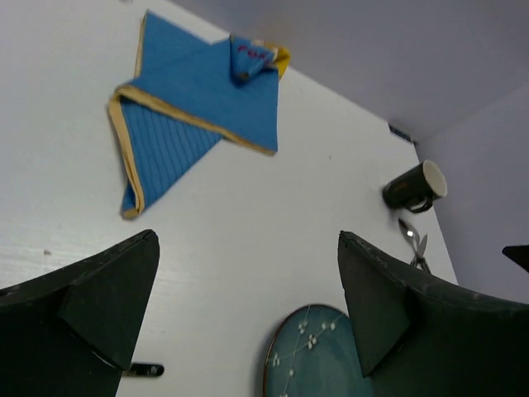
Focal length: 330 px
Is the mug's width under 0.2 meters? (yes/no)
yes

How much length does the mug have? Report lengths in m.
I'd say 0.127 meters.

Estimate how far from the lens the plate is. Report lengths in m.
The camera is 0.448 meters from the plate.

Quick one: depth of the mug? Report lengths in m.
Somewhere near 0.675 meters.

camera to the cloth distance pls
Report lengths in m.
Close to 0.531 meters.

